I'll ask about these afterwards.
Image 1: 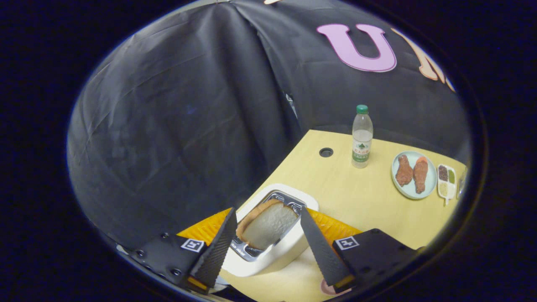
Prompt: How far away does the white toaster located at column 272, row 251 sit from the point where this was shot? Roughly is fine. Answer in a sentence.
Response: The white toaster located at column 272, row 251 appears at a camera distance of 0.14 meters.

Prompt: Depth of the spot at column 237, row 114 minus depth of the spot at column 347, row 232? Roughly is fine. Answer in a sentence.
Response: In this image, the spot at column 237, row 114 is behind the spot at column 347, row 232 by roughly 0.48 meters.

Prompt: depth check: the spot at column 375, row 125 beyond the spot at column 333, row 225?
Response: Yep.

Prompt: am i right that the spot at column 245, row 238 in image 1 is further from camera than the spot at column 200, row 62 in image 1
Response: Nope.

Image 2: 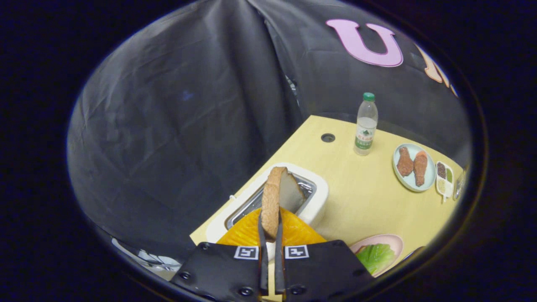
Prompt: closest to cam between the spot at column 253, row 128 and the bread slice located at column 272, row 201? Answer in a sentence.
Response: Between the spot at column 253, row 128 and the bread slice located at column 272, row 201, the lens is nearest to the bread slice located at column 272, row 201.

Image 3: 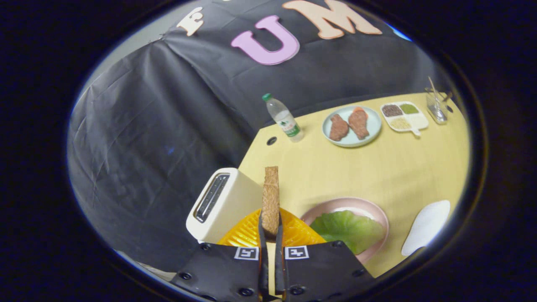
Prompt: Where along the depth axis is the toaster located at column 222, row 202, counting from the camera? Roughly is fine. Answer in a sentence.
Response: The toaster located at column 222, row 202 appears at a camera distance of 0.25 meters.

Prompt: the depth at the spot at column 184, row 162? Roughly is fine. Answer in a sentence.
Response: The depth of the spot at column 184, row 162 is 0.62 meters.

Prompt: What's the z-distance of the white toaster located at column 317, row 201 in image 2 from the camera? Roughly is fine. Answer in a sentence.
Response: Seen from the camera, the white toaster located at column 317, row 201 in image 2 lies at a depth of 0.17 meters.

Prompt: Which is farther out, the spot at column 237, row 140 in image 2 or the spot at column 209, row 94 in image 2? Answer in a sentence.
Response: Of the spot at column 237, row 140 in image 2 and the spot at column 209, row 94 in image 2, the one with the larger depth is the spot at column 237, row 140 in image 2.

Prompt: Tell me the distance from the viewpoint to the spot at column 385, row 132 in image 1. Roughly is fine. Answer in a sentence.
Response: From where the picture was taken, the spot at column 385, row 132 in image 1 is about 0.43 meters away.

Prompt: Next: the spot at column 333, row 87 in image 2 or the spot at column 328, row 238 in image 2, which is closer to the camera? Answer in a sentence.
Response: Comparing the spot at column 333, row 87 in image 2 and the spot at column 328, row 238 in image 2, the smaller distance from the camera belongs to the spot at column 328, row 238 in image 2.

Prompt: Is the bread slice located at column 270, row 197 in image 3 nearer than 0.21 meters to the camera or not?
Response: Yep.

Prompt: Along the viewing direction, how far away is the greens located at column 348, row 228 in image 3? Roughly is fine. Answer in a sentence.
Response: The camera is separated from the greens located at column 348, row 228 in image 3 by 0.19 meters.

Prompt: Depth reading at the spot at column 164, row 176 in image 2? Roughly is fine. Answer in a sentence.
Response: The estimated depth of the spot at column 164, row 176 in image 2 from the camera is 0.45 meters.

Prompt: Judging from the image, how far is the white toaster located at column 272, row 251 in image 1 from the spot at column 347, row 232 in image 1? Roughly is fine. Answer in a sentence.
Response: The 3D distance between the white toaster located at column 272, row 251 in image 1 and the spot at column 347, row 232 in image 1 comes to 0.11 meters.

